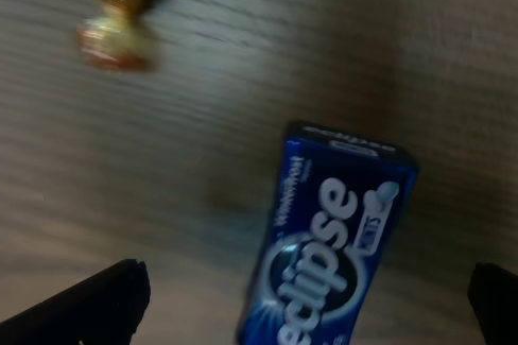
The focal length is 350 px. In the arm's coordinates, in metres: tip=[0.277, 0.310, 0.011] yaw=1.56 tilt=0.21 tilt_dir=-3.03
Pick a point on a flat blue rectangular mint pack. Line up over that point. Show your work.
Flat blue rectangular mint pack: pixel (330, 249)
Going straight down, the gripper lands at: (313, 264)
Offset right in the image ≈ 0.004 m
Offset up in the image ≈ 0.006 m
Image right, in the arm's axes = (cos(yaw), sin(yaw)) = (cos(1.56), sin(1.56)) = (0.011, 1.000)
Image up, in the arm's axes = (-sin(yaw), cos(yaw)) = (-1.000, 0.011)
Move = offset right × image right + offset up × image up = 0.004 × (0.011, 1.000) + 0.006 × (-1.000, 0.011) = (-0.006, 0.004) m
New position = tip + move = (0.277, 0.310) + (-0.006, 0.004) = (0.271, 0.314) m
Length of the move = √((-0.006)² + 0.004²) = 0.007 m
Lined up already (within 0.02 m)? 0.007 < 0.02, so yes
